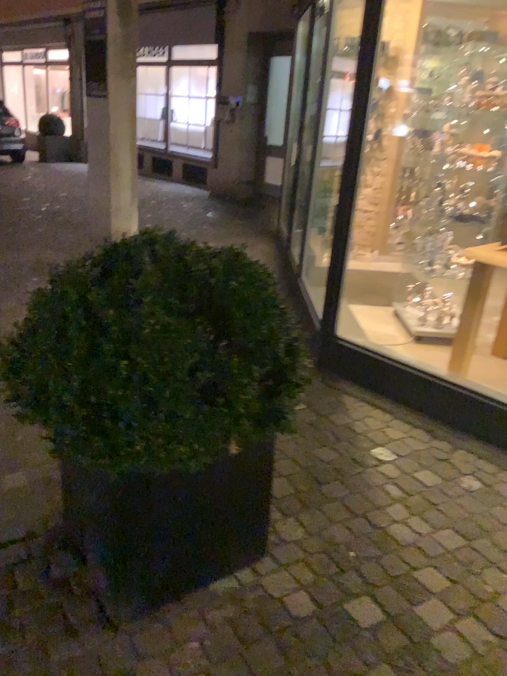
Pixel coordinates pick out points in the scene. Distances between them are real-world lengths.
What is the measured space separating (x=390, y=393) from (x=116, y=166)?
2880 millimetres

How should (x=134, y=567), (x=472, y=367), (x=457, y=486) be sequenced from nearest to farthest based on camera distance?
(x=134, y=567) → (x=457, y=486) → (x=472, y=367)

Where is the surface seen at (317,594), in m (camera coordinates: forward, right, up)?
(1.69, 0.19, -0.79)

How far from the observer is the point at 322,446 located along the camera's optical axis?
246cm

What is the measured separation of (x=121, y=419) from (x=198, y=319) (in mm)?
305

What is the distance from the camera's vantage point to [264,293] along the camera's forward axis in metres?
1.51

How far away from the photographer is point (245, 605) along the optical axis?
1.63m

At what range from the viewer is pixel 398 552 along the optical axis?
1.88m

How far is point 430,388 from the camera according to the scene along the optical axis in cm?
272

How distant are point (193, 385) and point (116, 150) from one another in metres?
3.49

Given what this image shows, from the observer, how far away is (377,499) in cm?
214

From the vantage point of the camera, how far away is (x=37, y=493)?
6.69 ft

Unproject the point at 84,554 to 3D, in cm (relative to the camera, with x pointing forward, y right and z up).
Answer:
(174, -52, -70)

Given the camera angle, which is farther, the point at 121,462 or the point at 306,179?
the point at 306,179

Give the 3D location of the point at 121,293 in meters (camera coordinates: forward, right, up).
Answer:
(1.42, -0.33, 0.09)

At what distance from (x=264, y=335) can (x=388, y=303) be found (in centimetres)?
319

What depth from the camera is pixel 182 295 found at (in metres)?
1.44

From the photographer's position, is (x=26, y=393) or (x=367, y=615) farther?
(x=367, y=615)

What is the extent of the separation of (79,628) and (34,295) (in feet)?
3.01

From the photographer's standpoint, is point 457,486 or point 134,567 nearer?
point 134,567

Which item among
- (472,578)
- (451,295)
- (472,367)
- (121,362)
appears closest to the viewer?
(121,362)

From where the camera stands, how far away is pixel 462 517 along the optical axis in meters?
2.06

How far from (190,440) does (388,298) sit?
11.5 ft
